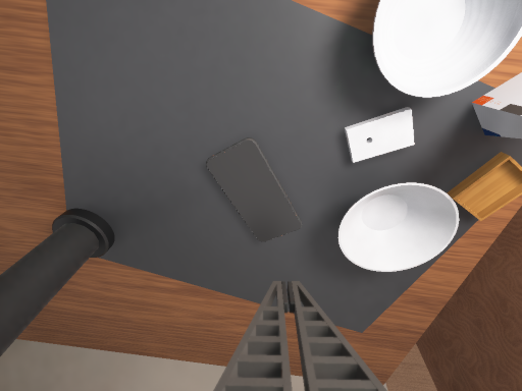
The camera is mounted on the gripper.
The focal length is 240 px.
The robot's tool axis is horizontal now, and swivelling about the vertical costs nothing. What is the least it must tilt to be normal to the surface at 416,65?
Approximately 48°
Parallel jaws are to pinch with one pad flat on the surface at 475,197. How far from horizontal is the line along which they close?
Approximately 90°
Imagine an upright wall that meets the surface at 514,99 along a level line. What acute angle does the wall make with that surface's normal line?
Approximately 90°
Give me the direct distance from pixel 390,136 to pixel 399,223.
Approximately 137 mm
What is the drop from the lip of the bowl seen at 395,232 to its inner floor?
Approximately 42 mm
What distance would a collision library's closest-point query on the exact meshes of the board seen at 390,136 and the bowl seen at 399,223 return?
Approximately 40 mm
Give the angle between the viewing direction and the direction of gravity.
Approximately 31°
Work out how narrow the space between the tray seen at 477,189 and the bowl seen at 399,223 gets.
Approximately 28 mm
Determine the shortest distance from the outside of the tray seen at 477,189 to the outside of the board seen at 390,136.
Approximately 94 mm
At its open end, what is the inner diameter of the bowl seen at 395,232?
Approximately 136 mm
